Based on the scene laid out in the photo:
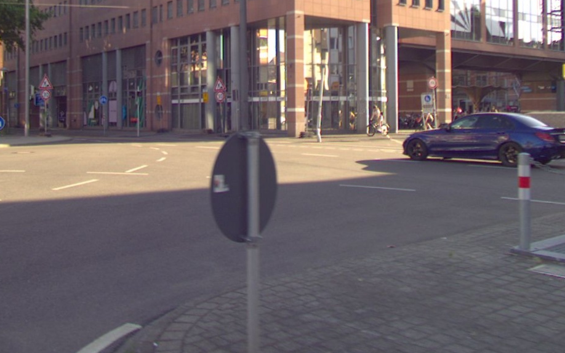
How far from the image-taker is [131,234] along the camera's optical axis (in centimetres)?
1035

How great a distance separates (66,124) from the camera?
2345 inches

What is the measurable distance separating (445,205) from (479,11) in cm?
4773

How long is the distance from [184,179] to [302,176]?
377cm

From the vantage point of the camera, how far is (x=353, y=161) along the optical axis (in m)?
26.4

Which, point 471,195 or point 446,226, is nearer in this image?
point 446,226

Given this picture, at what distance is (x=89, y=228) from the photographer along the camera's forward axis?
425 inches

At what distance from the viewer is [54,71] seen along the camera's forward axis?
202 ft

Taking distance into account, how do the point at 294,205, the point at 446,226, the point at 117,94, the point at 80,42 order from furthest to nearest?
the point at 80,42, the point at 117,94, the point at 294,205, the point at 446,226

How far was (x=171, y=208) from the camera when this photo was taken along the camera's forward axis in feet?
42.9

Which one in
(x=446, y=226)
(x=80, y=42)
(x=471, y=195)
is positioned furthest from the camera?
(x=80, y=42)

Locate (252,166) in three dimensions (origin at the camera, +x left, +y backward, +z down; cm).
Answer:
(124, -2451, -39)

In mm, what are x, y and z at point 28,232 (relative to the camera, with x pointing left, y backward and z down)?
(4437, -10481, 961)

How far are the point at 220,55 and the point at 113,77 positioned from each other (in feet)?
48.4

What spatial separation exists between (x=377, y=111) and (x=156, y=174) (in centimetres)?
2288

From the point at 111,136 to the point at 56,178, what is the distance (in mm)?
33701

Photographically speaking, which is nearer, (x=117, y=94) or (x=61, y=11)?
(x=117, y=94)

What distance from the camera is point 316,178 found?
754 inches

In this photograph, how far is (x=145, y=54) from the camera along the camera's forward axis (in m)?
46.8

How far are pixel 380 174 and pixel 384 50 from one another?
23.8 meters

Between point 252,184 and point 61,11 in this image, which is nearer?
point 252,184

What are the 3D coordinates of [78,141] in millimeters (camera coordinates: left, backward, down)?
(19702, -57664, -3209)

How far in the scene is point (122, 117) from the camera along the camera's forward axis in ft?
168
